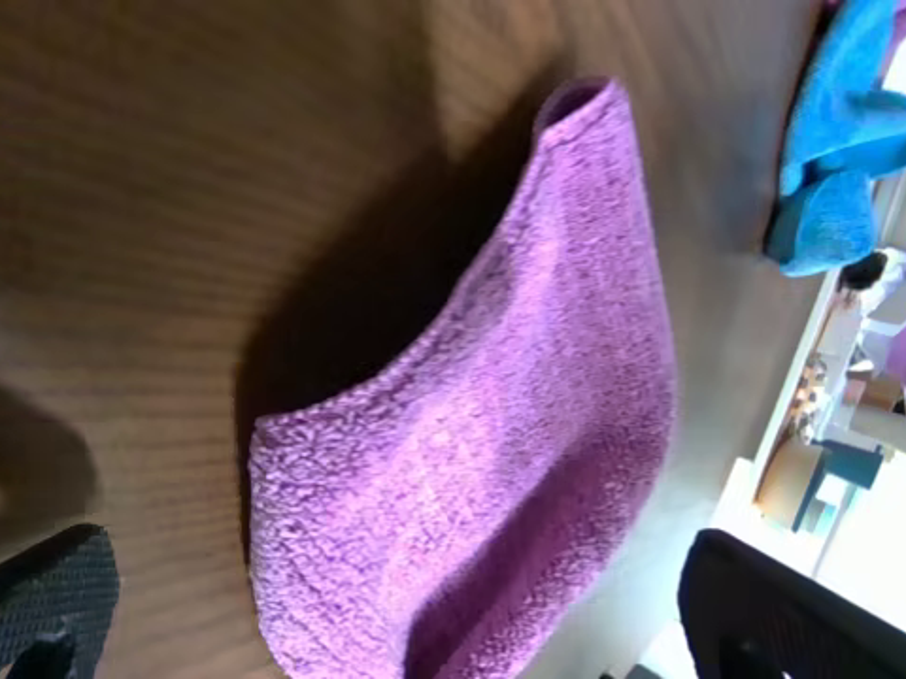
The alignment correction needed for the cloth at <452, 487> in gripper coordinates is 1.7cm right and 3.6cm down.
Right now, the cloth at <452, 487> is 7.3cm from the gripper tips.
